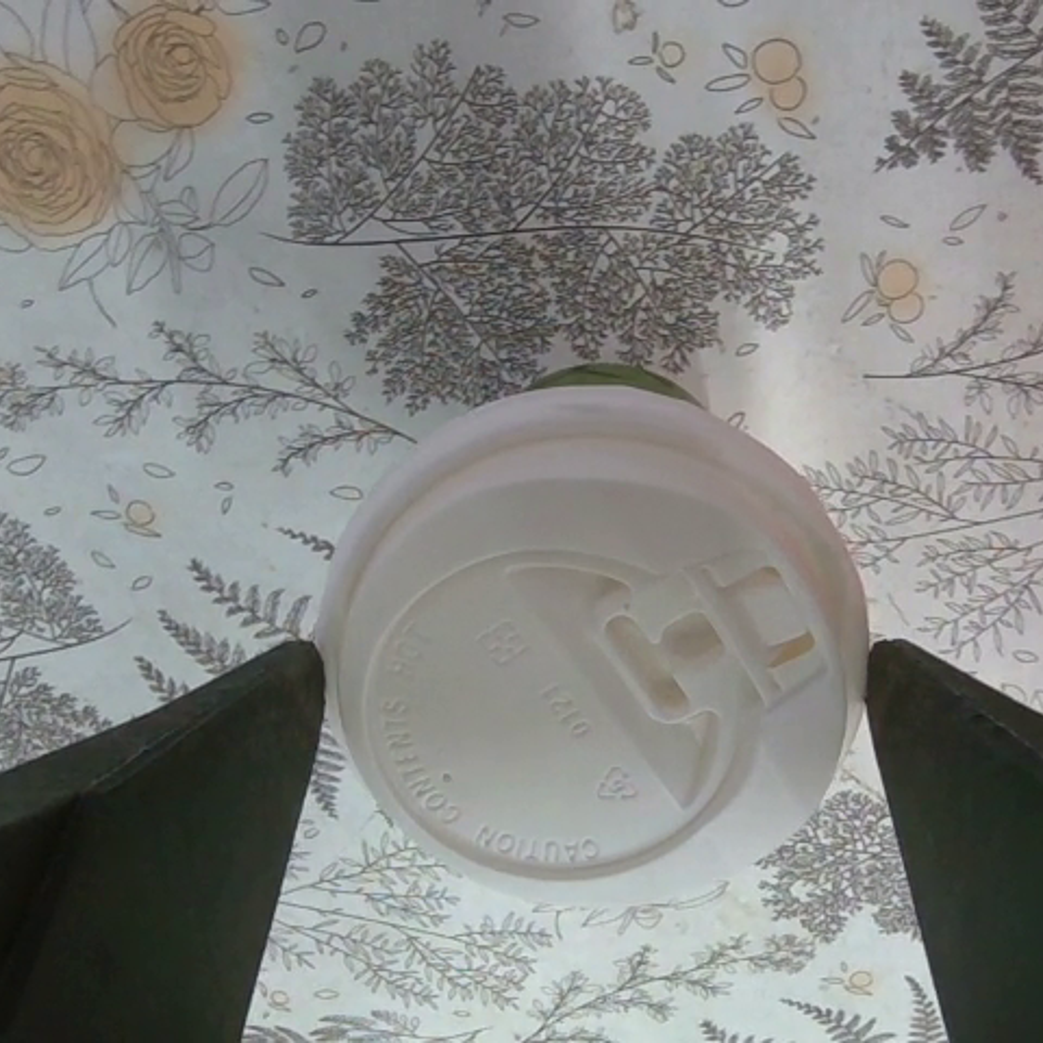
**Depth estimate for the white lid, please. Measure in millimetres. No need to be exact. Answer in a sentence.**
Its depth is about 139mm.

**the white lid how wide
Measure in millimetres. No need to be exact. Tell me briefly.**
Probably around 85mm.

